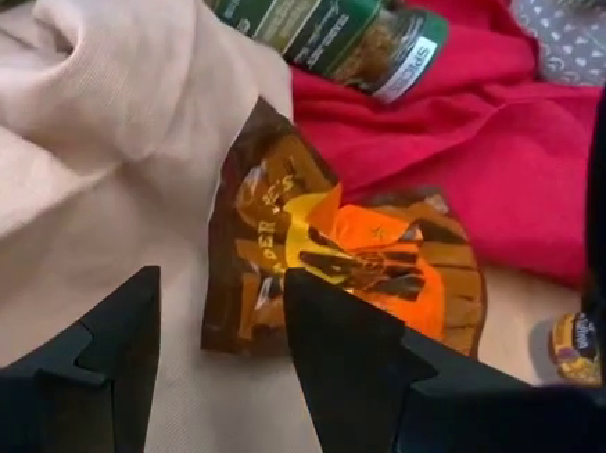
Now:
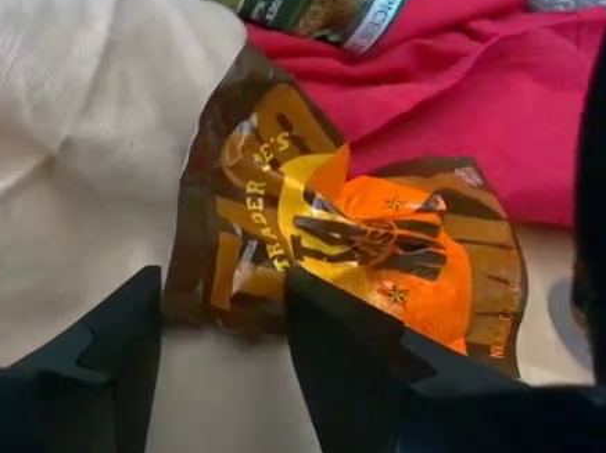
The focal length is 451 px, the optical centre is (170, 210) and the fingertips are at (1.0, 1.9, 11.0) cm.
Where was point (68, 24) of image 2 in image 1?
[159, 61]
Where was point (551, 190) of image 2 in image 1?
[540, 241]
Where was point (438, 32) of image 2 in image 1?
[457, 91]
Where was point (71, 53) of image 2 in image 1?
[161, 85]
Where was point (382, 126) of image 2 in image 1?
[397, 172]
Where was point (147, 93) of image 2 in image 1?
[212, 122]
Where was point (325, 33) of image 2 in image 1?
[357, 81]
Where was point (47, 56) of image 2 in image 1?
[144, 86]
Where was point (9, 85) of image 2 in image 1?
[114, 106]
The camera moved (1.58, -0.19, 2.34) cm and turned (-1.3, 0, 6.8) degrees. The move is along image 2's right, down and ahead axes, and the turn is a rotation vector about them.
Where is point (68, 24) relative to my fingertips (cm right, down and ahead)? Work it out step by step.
In image 1: (159, 61)
Lens distortion: small
Without the rotation = (159, 61) rotated by (1.3, 0, -6.8) degrees = (141, 52)
Shift in x = 141 - 68 = 73 px
Pixels from centre = 141 - 170 = -29 px
Depth = (focal length × move right - pixels from centre × move ahead) / shift = (451 × 1.58 - (-29) × 2.34) / 73 = (712.58 - (-67.86)) / 73 = 780.44 / 73 = 10.7 cm
Right of the camera = (x - centre x) × depth / focal length = (68 - 170) × 10.7 / 451 = -2.4 cm
Down from the camera = (y - centre y) × depth / focal length = (24 - 210) × 10.7 / 451 = -4.4 cm
Offset = (right, down, depth) - fingertips = (-2.4, -4.4, 10.7) - (1.0, 1.9, 11.0) = (-3.4, -6.3, -0.3) cm
Would the fingertips close on that exact spot? no
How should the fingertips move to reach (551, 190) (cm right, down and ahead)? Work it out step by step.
In image 1: (540, 241)
Lens distortion: small, but the parallax is too slight for a reliable depth
Estimated depth ≈ 16.1 cm
Right of the camera ≈ 13.8 cm
Down from the camera ≈ -0.7 cm
Offset = (right, down, depth) - fingertips = (13.8, -0.7, 16.1) - (1.0, 1.9, 11.0) = (12.8, -2.6, 5.1) cm
Would the fingertips close on that exact spot? no
